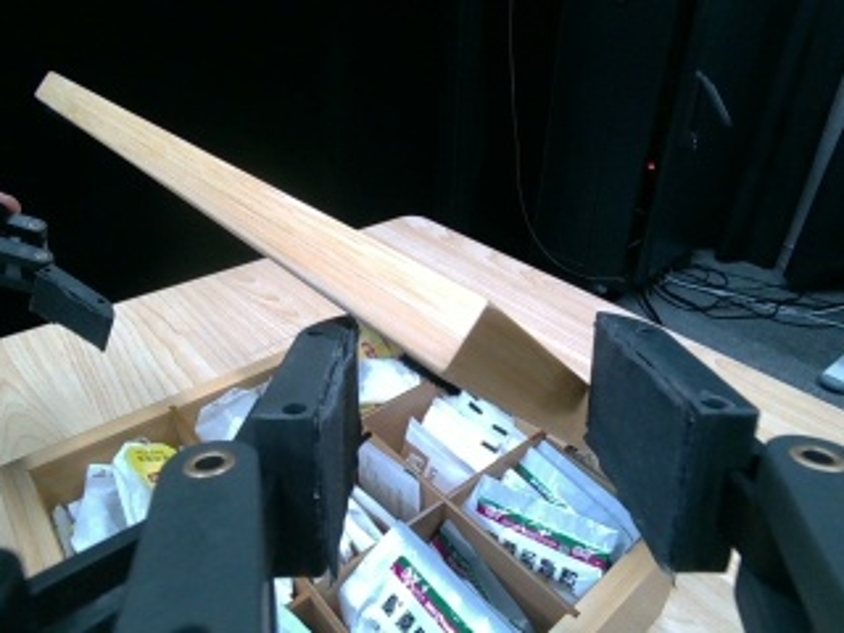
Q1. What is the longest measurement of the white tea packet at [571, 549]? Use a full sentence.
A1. At full length, the white tea packet at [571, 549] measures close to 6.2 cm.

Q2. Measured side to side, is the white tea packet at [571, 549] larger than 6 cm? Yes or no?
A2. No

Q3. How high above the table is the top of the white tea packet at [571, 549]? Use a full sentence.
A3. Measured up from the table, the highest point of the white tea packet at [571, 549] is at 7.9 cm.

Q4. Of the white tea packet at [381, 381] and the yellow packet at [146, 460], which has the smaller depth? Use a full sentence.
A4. For the white tea packet at [381, 381] versus the yellow packet at [146, 460], closer to the camera is the yellow packet.

